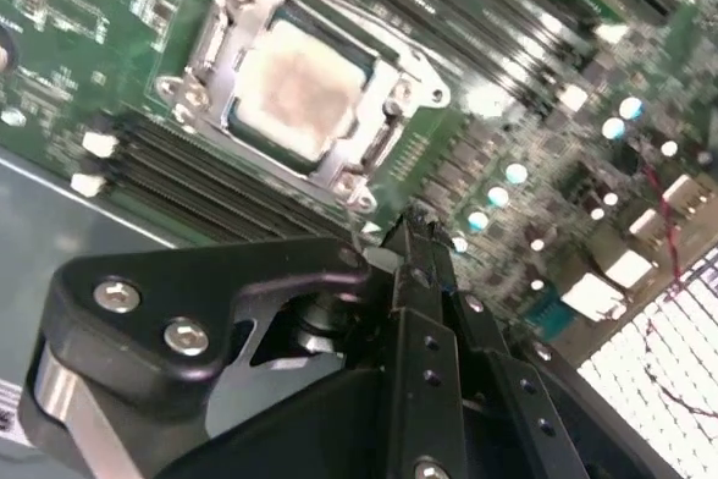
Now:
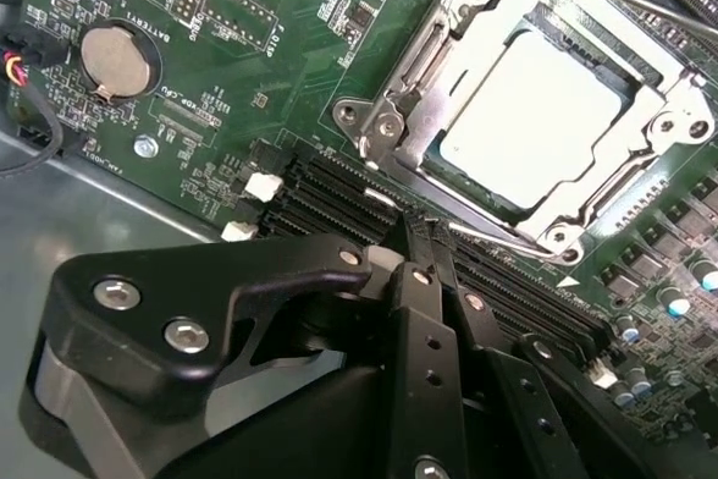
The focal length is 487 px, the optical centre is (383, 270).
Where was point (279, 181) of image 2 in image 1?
[115, 141]
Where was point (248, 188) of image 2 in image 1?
[85, 145]
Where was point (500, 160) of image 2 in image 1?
[283, 121]
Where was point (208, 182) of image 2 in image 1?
[67, 146]
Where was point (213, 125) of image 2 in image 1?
[65, 98]
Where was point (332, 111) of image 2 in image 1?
[155, 86]
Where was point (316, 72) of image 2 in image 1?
[138, 55]
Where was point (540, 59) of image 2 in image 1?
[297, 41]
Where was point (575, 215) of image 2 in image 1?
[360, 167]
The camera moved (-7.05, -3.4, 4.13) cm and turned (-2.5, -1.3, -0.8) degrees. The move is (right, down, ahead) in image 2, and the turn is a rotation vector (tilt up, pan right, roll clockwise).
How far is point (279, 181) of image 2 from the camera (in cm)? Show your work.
Match in image 1: (115, 141)
Lens distortion: small
Without the rotation = (115, 141) rotated by (2.5, 1.3, 0.8) degrees = (128, 116)
Parallax in x = 128 − 279 = -151 px
Pixels from centre = 128 − 383 = -255 px
Depth = (focal length × move right − pixels from centre × move ahead) ÷ parallax = (487 × (-7.05) − (-255) × 4.13) ÷ (-151) = (-3433.35 − (-1053.15)) ÷ (-151) = -2380.2 ÷ (-151) = 15.8 cm
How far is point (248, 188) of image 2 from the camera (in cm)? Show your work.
Match in image 1: (85, 145)
Lens distortion: small
Without the rotation = (85, 145) rotated by (2.5, 1.3, 0.8) degrees = (98, 120)
Parallax in x = 98 − 248 = -150 px
Pixels from centre = 98 − 383 = -285 px
Depth = (focal length × move right − pixels from centre × move ahead) ÷ parallax = (487 × (-7.05) − (-285) × 4.13) ÷ (-150) = (-3433.35 − (-1177.05)) ÷ (-150) = -2256.3 ÷ (-150) = 15.0 cm
